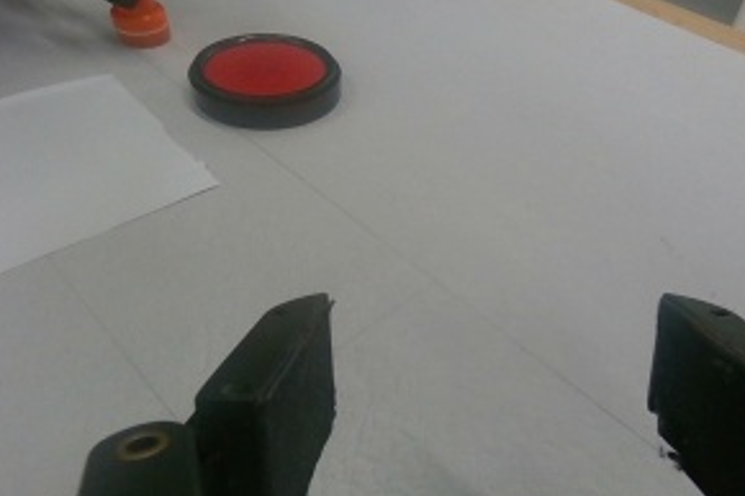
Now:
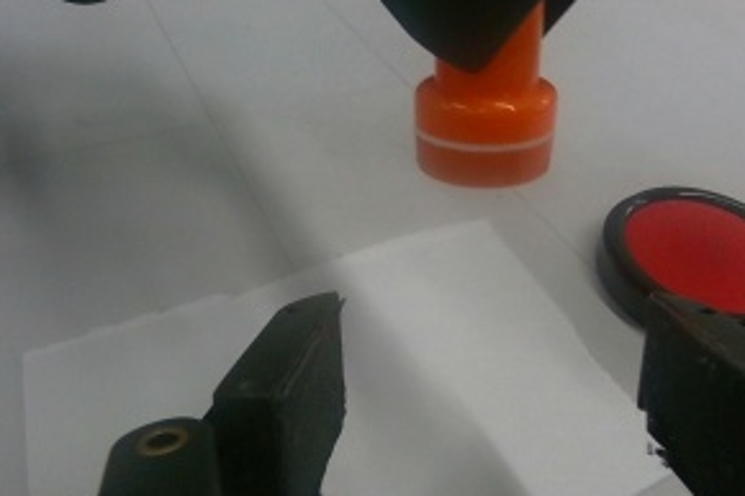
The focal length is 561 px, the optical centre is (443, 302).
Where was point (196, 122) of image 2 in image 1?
out of view
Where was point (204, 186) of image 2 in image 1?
out of view
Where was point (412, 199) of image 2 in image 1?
[51, 67]
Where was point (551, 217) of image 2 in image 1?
[167, 68]
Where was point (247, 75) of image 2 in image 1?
out of view
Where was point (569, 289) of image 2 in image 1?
[168, 106]
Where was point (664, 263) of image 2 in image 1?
[229, 76]
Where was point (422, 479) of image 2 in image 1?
[23, 212]
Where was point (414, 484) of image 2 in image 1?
[16, 215]
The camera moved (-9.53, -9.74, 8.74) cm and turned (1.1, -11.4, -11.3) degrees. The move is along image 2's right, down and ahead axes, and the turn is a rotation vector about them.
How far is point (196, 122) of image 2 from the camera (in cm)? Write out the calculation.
Match in image 1: out of view, so can't triangulate
Estimated depth ≈ 23.2 cm
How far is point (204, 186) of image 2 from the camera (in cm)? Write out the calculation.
Match in image 1: out of view, so can't triangulate
Estimated depth ≈ 20.6 cm
